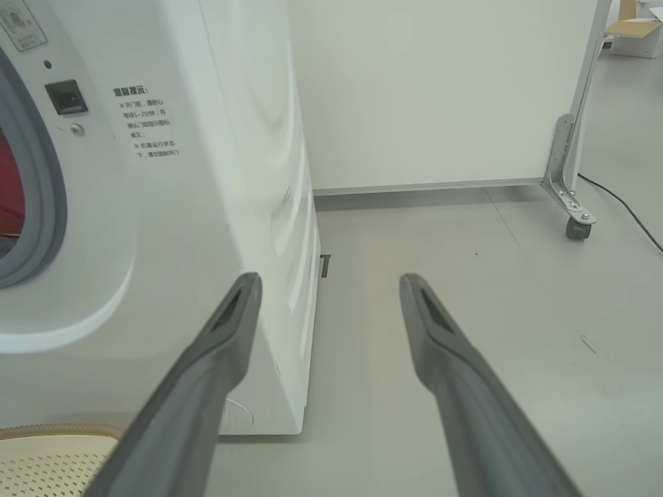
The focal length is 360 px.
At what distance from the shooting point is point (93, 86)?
21.1 centimetres

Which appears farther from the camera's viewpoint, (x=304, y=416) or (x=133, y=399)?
(x=304, y=416)

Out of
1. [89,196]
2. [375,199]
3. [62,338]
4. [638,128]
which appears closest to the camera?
[89,196]

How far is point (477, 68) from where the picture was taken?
2.537 ft

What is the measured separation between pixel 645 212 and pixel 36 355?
120.9 centimetres

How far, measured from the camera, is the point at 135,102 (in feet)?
0.710

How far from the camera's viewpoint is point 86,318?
342mm

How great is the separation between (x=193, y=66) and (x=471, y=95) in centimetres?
73.0

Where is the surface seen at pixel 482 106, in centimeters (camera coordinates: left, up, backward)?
(-32.7, 31.0, -81.4)

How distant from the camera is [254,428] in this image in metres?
0.438

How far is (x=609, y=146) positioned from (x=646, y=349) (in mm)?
949

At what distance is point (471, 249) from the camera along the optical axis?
2.657ft

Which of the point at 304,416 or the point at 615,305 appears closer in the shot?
the point at 304,416

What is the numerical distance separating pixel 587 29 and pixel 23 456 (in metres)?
1.154

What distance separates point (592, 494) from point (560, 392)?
14.3 centimetres

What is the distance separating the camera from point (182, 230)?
10.52 inches

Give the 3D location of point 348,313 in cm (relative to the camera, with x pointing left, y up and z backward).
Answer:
(-3.1, -12.6, -67.7)

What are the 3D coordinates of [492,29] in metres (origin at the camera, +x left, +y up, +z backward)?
(-0.313, 0.427, -0.735)

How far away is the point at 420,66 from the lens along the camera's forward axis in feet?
2.538

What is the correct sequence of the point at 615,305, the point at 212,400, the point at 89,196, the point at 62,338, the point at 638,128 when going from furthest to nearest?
1. the point at 638,128
2. the point at 615,305
3. the point at 62,338
4. the point at 89,196
5. the point at 212,400

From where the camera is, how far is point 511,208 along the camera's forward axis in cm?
94.4

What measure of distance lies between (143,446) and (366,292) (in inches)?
26.64

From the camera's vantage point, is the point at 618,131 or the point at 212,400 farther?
the point at 618,131
